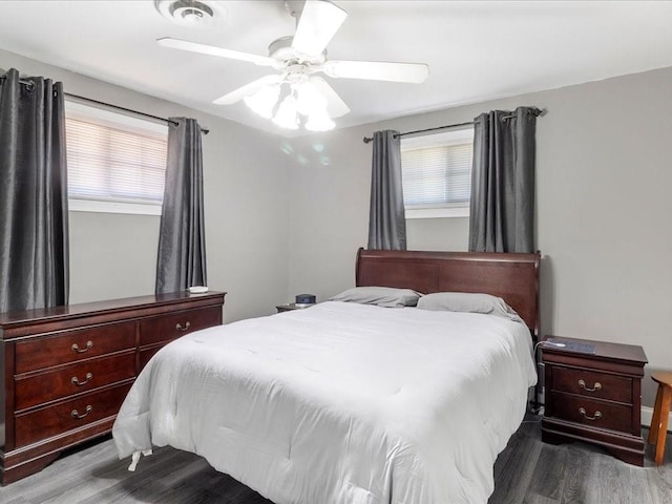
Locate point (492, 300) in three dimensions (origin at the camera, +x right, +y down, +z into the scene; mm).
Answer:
(1248, 388, 3201)

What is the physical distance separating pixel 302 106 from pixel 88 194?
6.61ft

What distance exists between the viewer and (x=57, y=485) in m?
2.27

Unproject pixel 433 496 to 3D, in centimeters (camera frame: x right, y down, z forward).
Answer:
(31, 79, 130)

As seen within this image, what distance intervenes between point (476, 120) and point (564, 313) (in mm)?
1837

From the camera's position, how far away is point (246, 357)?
200 centimetres

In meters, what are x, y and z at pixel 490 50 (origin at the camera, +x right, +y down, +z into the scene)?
(1.04, -1.36, 2.71)

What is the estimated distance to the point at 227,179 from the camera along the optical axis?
4355 millimetres

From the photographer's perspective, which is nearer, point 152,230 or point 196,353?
point 196,353

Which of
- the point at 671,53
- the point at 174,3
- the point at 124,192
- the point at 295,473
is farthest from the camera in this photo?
the point at 124,192

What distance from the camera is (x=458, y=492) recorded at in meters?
1.38

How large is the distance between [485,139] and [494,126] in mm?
121

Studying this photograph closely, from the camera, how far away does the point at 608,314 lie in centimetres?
315

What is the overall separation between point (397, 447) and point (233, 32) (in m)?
2.43

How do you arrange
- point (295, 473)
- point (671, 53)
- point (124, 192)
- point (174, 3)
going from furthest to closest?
point (124, 192) > point (671, 53) > point (174, 3) > point (295, 473)

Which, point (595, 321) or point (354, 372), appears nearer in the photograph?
point (354, 372)

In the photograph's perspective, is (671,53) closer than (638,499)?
No

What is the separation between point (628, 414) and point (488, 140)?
2.31 metres

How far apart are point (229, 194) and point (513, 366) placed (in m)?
3.25

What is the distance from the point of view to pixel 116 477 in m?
2.35

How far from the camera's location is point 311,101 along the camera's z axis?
2342 millimetres

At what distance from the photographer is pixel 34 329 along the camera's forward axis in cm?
241

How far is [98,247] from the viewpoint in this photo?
3273 mm
